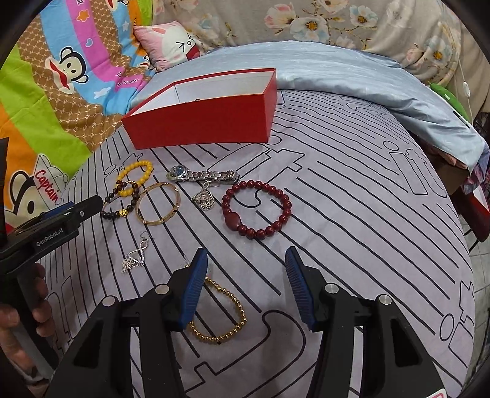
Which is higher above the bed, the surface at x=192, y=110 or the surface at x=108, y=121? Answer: surface at x=192, y=110
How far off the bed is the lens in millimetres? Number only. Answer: 136
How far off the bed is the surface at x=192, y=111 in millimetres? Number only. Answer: 52
